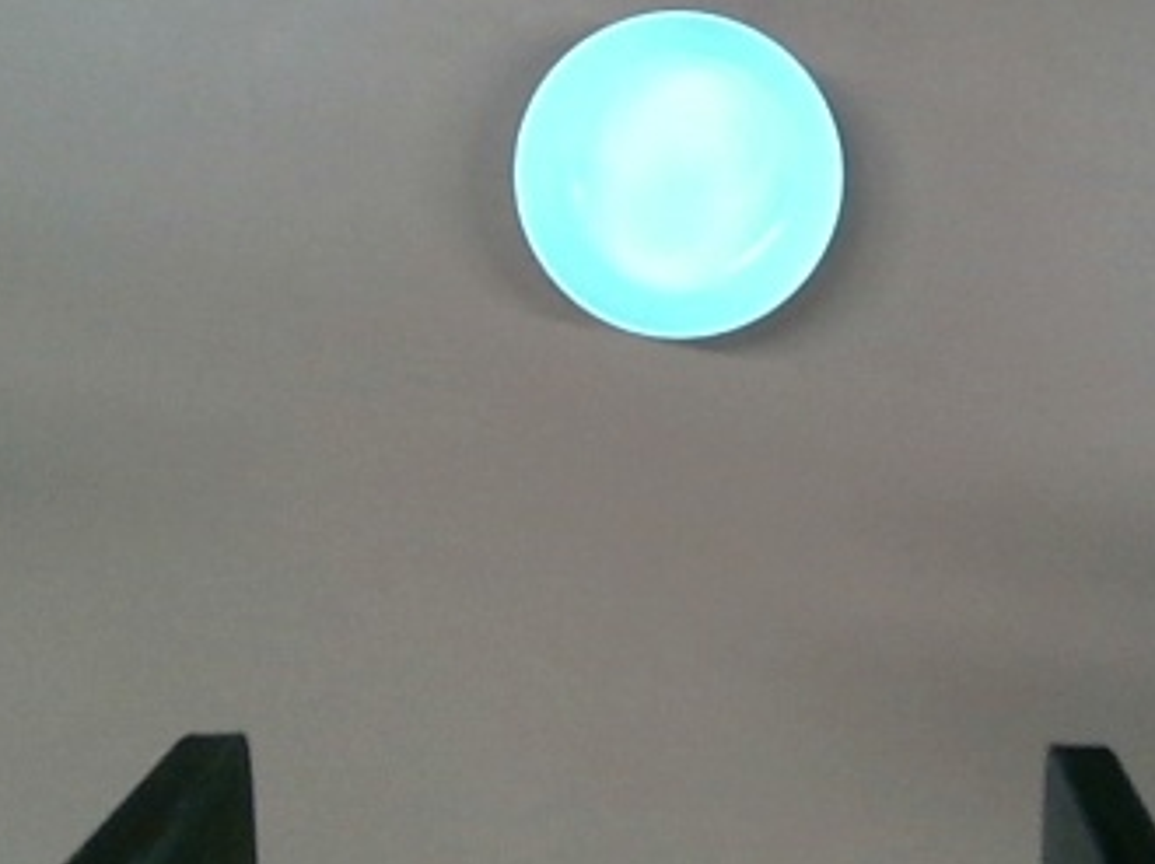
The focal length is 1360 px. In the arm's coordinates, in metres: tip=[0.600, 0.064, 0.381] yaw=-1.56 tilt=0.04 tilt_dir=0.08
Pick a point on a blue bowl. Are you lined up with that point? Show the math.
Blue bowl: at (677, 145)
Where the gripper would land: (718, 362)
Offset right in the image ≈ -0.015 m
Offset up in the image ≈ 0.087 m
Image right, in the arm's axes = (cos(yaw), sin(yaw)) = (cos(-1.56), sin(-1.56)) = (0.011, -1.000)
Image up, in the arm's axes = (-sin(yaw), cos(yaw)) = (1.000, 0.011)
Move = offset right · image right + offset up · image up = -0.015 · (0.011, -1.000) + 0.087 · (1.000, 0.011) = (0.087, 0.016) m
Goal = tip + move = (0.600, 0.064) + (0.087, 0.016) = (0.687, 0.080) m
Distance to move = √(0.087² + 0.016²) = 0.088 m
Lined up (within 0.02 m)? 0.088 ≥ 0.02, so no
